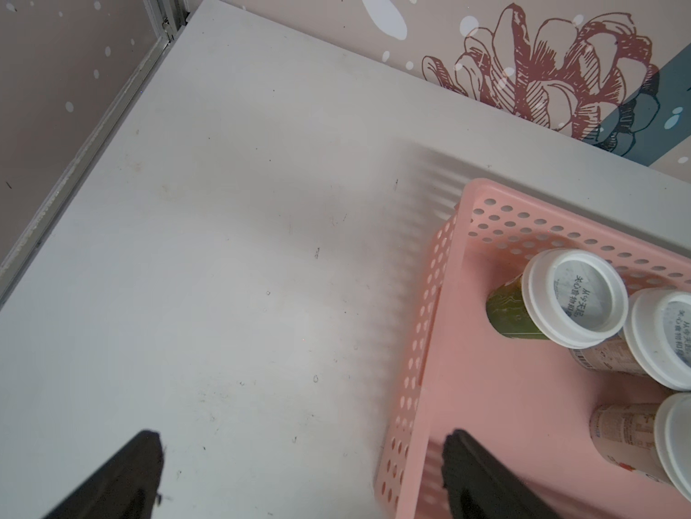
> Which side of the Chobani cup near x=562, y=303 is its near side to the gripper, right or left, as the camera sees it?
left
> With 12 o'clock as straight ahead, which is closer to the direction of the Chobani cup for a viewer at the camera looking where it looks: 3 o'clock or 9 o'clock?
3 o'clock
